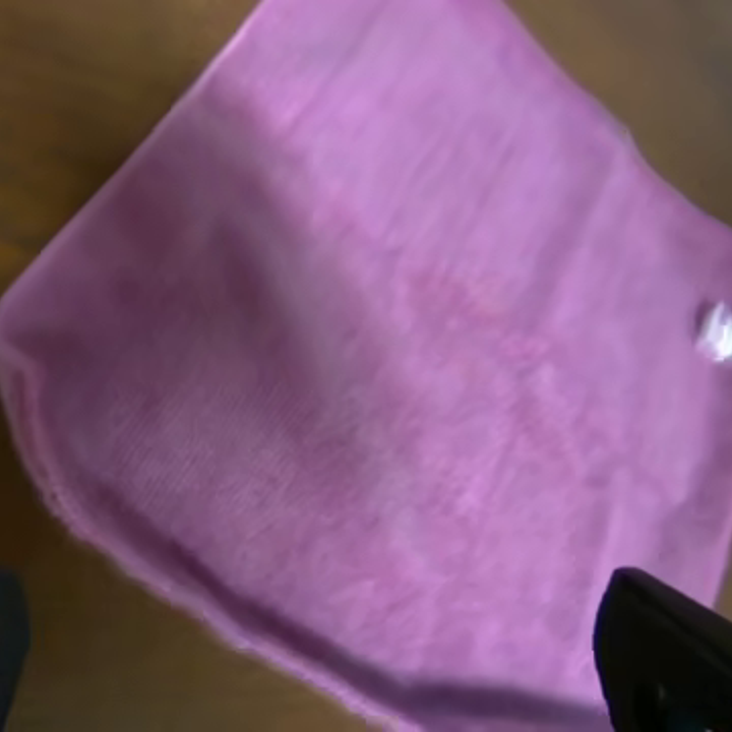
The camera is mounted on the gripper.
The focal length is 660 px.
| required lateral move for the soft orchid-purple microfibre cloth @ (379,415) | right |
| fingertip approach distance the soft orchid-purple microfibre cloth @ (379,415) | 14 cm |
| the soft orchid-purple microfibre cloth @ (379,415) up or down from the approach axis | down |
